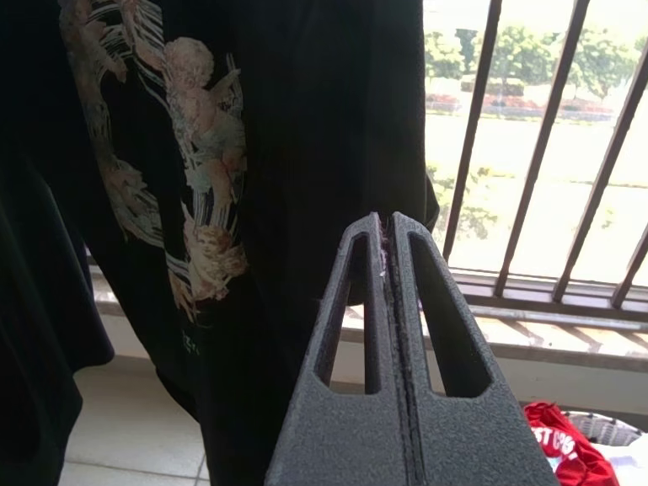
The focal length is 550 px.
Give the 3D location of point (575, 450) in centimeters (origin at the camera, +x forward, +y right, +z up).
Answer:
(76.9, 36.2, -30.0)

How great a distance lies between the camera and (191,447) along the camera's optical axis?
4.047 feet

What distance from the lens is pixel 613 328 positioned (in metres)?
1.15

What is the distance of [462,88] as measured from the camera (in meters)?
0.93

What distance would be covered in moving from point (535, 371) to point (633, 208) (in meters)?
0.40

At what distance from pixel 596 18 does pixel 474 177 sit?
1.085 feet

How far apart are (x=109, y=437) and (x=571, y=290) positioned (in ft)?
3.58

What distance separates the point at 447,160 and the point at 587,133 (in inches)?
9.76

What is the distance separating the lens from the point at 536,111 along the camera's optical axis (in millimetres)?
938

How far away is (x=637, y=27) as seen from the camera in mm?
832

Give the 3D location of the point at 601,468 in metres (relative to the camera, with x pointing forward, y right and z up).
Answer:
(0.757, 0.395, -0.323)

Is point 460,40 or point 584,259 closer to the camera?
point 460,40

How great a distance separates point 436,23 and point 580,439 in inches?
27.19

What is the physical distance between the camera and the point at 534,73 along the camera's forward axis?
0.90 m

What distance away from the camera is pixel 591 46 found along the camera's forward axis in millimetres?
859

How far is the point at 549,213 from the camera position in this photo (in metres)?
1.07

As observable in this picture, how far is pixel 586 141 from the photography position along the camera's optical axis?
3.154 ft

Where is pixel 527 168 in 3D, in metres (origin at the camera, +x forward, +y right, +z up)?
(1.002, 0.375, 0.139)

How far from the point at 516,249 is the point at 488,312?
14.7cm
